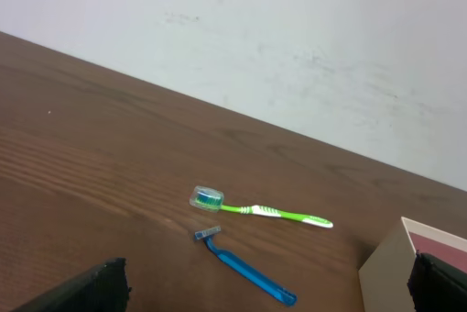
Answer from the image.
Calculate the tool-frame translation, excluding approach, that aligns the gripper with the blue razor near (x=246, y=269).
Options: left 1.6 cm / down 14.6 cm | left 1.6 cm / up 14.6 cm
left 1.6 cm / down 14.6 cm

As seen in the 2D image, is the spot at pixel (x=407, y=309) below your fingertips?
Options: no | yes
yes

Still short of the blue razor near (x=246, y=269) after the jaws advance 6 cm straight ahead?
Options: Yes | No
Yes

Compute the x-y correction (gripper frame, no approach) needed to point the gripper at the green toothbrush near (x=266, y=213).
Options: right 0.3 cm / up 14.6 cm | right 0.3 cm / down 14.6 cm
right 0.3 cm / down 14.6 cm

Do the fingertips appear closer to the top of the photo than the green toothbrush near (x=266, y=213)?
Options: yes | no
no

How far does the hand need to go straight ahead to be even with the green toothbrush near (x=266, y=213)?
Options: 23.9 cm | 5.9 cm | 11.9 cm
23.9 cm

